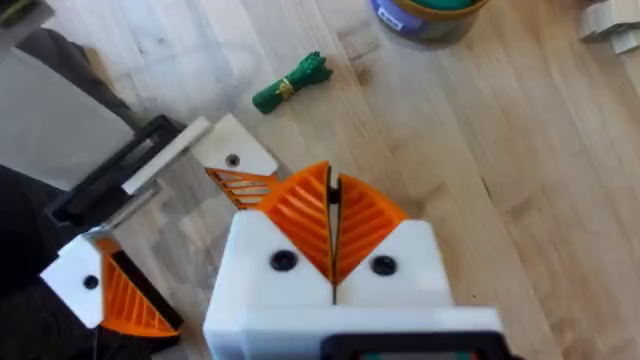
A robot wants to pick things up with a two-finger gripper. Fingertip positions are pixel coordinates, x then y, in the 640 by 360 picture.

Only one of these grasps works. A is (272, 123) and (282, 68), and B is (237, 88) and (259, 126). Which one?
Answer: A

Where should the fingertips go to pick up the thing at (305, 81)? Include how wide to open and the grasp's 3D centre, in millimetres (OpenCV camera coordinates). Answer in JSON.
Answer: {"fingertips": [[280, 71], [302, 99]], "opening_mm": 42, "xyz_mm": [-40, -107, 439]}

